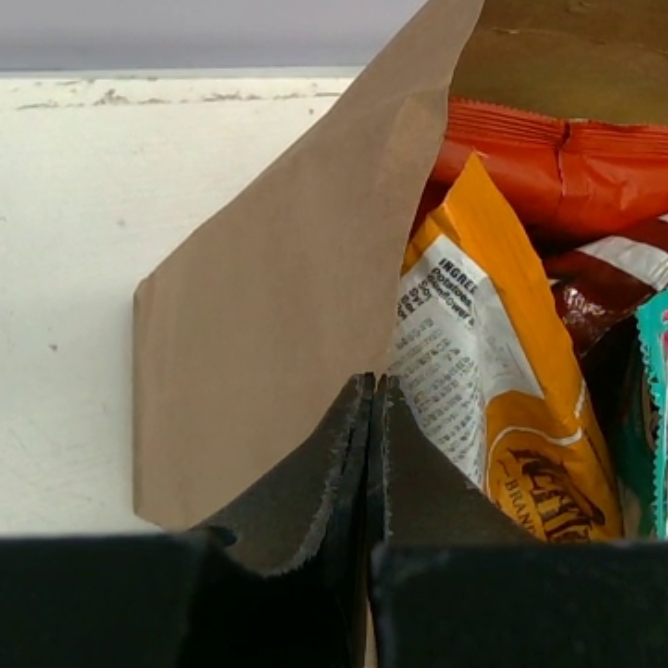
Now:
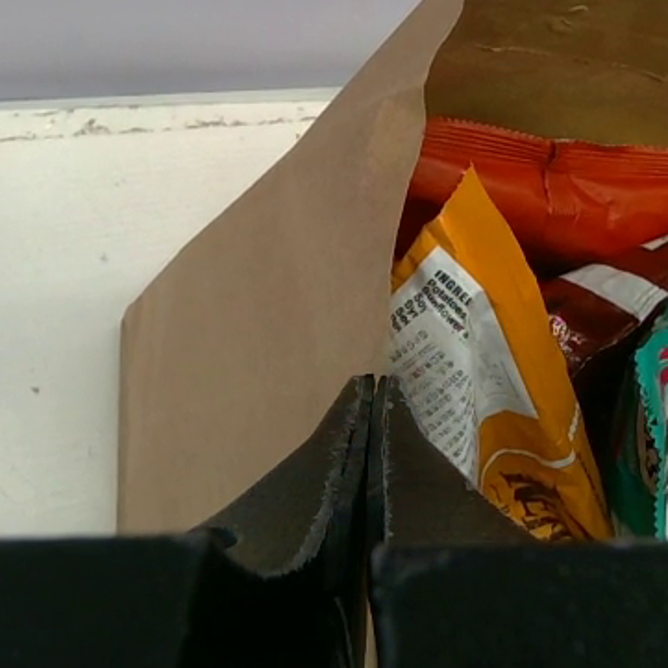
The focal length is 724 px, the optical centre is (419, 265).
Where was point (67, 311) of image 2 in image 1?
[85, 273]
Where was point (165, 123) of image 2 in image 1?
[183, 95]
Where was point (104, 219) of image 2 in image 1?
[122, 185]
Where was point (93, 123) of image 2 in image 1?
[112, 93]
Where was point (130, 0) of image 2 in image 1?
out of view
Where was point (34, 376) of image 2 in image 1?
[52, 334]
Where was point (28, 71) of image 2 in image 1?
[51, 41]
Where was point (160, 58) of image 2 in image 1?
[178, 31]
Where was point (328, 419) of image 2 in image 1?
on the gripper
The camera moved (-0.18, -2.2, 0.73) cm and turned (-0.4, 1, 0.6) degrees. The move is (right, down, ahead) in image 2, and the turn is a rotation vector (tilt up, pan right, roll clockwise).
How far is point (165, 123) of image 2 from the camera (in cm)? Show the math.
Same point in image 1: (183, 95)
Lens distortion: small
Without the rotation = (183, 95) rotated by (0.4, -1, -0.6) degrees = (167, 91)
Shift in y = 91 - 123 = -32 px
Pixels from centre = 91 - 265 = -174 px
Depth = (focal length * move down - pixels from centre * move ahead) / shift = (724 * (-2.2) - (-174) * 0.73) / (-32) = (-1592.8 - (-127.02)) / (-32) = -1465.78 / (-32) = 45.8 cm
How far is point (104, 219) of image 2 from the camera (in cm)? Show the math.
Same point in image 1: (122, 185)
Lens distortion: small
Without the rotation = (122, 185) rotated by (0.4, -1, -0.6) degrees = (106, 182)
Shift in y = 182 - 219 = -37 px
Pixels from centre = 182 - 265 = -83 px
Depth = (focal length * move down - pixels from centre * move ahead) / shift = (724 * (-2.2) - (-83) * 0.73) / (-37) = (-1592.8 - (-60.59)) / (-37) = -1532.21 / (-37) = 41.4 cm
